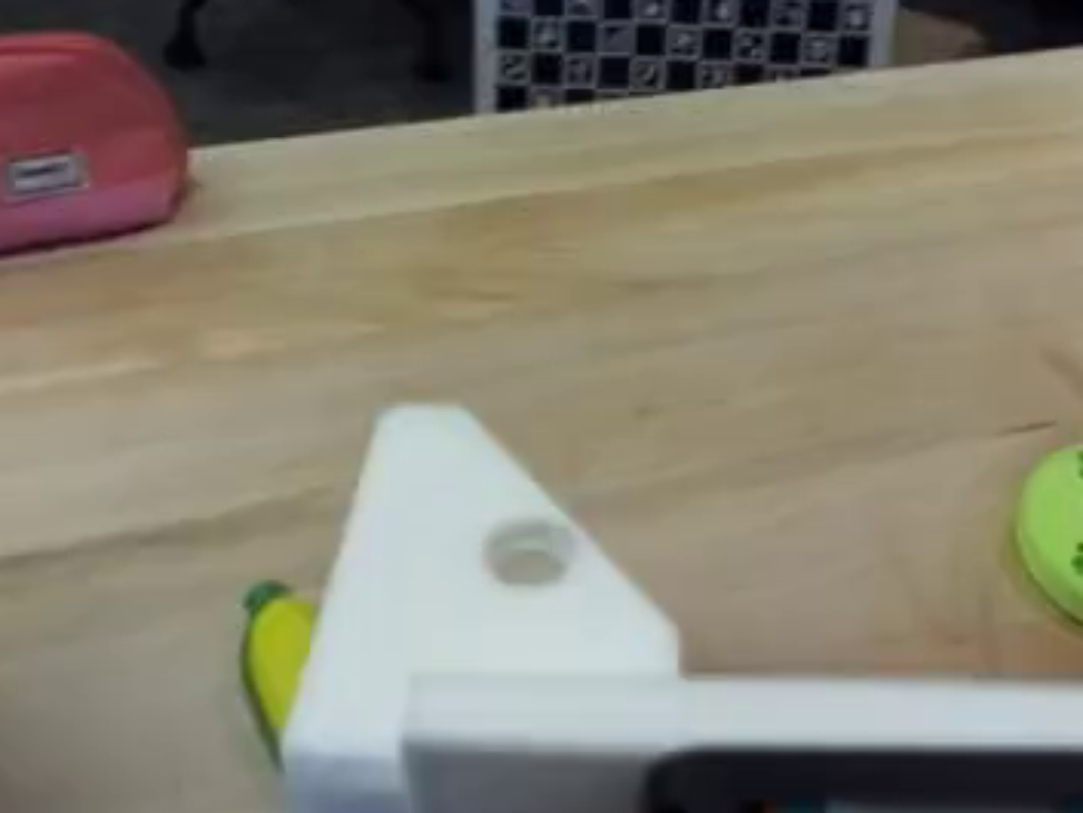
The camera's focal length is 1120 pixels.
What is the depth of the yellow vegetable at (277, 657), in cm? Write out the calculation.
Real span ≈ 5.4 cm
Edges: (271, 750), (282, 587)
Apparent span = √((282 - 271)² + (750 - 587)²) = 163 px
Depth = focal length · real span / apparent span = 1120 · 5.4 / 163 = 37.1 cm
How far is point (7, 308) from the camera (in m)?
0.539
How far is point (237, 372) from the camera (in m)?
0.514
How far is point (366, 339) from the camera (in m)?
0.536
